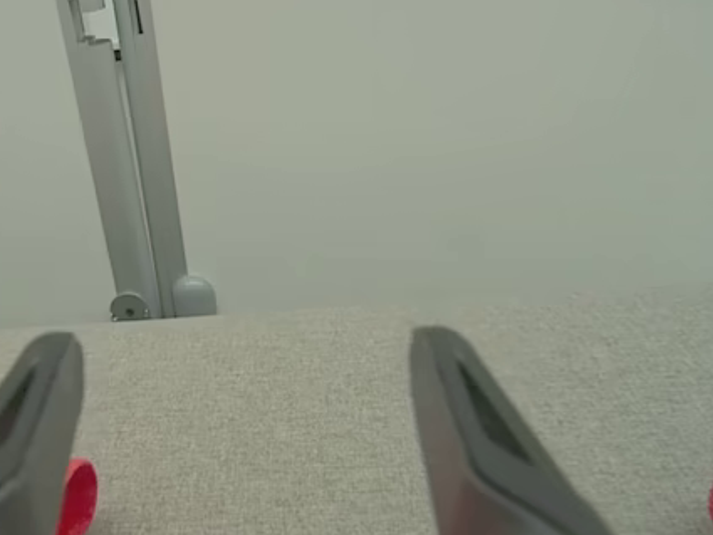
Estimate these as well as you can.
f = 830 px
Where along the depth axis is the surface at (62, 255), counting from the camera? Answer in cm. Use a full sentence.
In camera coordinates, the surface at (62, 255) has a depth of 72.0 cm.

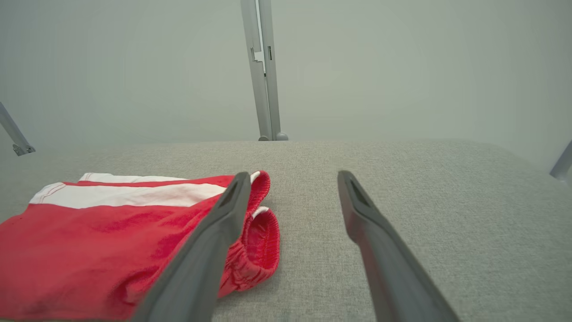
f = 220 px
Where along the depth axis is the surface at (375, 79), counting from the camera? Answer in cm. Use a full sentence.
In camera coordinates, the surface at (375, 79) has a depth of 61.4 cm.

